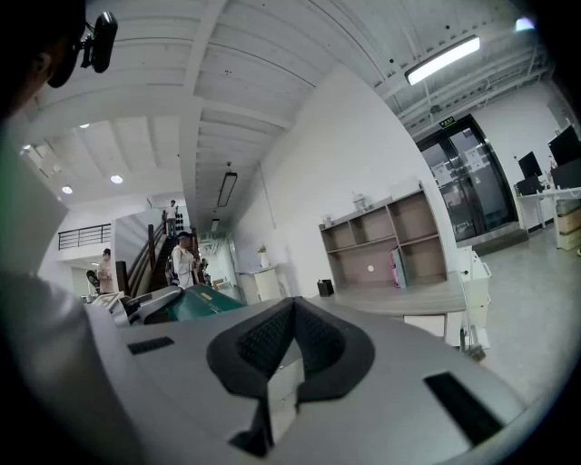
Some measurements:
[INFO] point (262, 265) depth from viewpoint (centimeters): 179
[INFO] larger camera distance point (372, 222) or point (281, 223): point (281, 223)
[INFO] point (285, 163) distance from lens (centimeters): 178
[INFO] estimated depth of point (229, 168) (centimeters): 234
